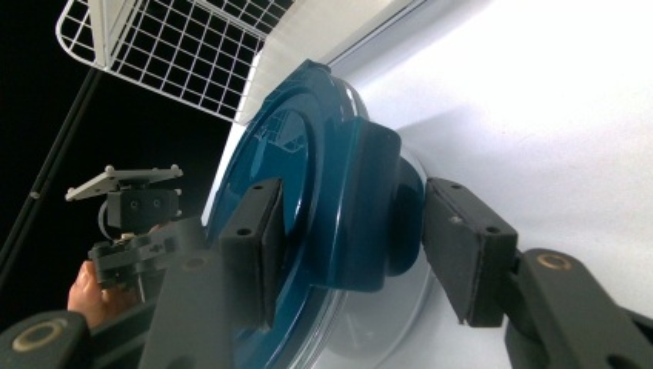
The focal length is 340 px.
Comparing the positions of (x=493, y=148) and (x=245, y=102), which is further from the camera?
(x=245, y=102)

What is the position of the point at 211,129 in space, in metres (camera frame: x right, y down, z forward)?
(-0.464, -0.220, 1.360)

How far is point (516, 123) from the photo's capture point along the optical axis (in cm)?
12.8

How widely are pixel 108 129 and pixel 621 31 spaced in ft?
4.572

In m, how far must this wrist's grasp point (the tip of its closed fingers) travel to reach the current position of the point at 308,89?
0.047

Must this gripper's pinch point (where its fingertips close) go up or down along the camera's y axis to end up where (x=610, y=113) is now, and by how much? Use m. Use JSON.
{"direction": "up", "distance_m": 0.029}

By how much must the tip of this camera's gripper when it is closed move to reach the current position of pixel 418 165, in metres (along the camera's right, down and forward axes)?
(0.036, -0.016, 0.050)

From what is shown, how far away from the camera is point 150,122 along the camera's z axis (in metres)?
1.253

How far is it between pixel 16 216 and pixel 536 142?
1390 mm

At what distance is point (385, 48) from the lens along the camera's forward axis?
229mm

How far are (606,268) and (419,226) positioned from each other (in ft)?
0.168

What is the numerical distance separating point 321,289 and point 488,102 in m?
0.111

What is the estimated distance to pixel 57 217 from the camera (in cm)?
108.2

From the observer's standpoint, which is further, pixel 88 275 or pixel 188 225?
pixel 88 275

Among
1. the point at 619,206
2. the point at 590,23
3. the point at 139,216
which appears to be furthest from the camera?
the point at 139,216

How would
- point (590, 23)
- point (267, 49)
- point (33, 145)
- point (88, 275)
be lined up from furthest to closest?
point (33, 145) → point (267, 49) → point (88, 275) → point (590, 23)

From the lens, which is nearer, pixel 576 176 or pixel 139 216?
pixel 576 176

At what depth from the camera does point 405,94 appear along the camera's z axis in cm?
19.4

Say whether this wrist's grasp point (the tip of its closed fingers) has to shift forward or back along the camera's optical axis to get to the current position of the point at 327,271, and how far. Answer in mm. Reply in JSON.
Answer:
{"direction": "back", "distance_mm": 34}

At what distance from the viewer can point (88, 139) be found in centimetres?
115.3

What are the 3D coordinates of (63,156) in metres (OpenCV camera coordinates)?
(-0.878, -0.093, 1.112)

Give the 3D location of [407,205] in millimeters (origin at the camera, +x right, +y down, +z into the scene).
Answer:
(25, 6, 101)

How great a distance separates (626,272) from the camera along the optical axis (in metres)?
0.088

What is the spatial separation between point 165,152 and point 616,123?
4.466 ft

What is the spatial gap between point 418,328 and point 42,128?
1.388m

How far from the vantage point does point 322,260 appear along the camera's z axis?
80 millimetres

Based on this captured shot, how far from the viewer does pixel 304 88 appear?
13.4cm
